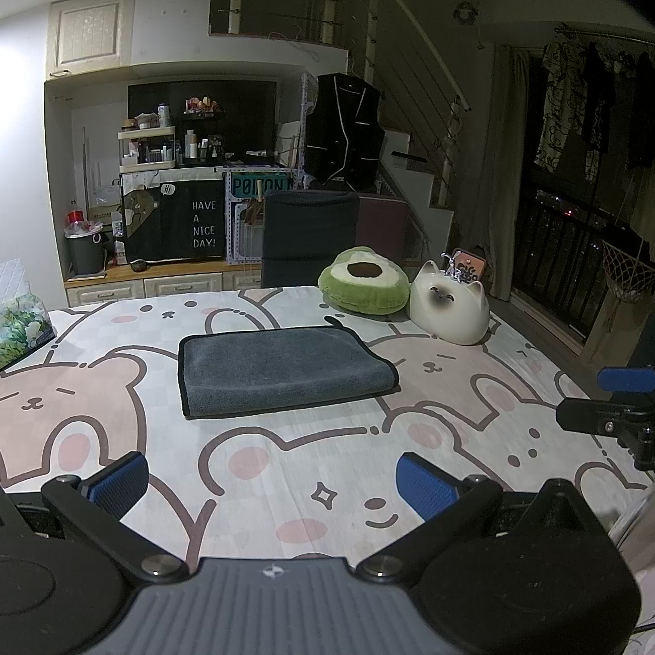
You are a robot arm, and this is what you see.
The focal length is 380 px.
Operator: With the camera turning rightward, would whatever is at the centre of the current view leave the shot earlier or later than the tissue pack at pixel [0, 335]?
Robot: Later
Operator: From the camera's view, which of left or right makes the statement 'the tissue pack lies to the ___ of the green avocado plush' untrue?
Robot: Right
